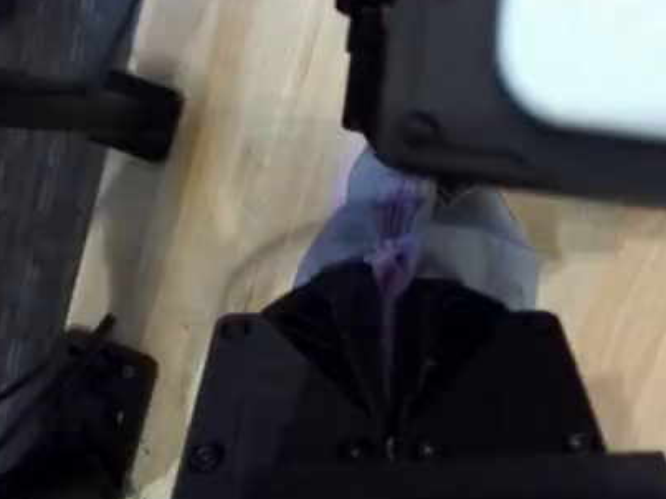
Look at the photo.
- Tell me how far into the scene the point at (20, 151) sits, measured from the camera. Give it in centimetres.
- around 139.0 centimetres
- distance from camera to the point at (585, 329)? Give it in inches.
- around 13.7 inches
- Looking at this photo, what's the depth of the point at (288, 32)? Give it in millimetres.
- around 361 millimetres
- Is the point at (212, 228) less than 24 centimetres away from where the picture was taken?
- no
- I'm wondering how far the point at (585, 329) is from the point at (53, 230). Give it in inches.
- around 51.3 inches
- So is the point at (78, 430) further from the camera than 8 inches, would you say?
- yes
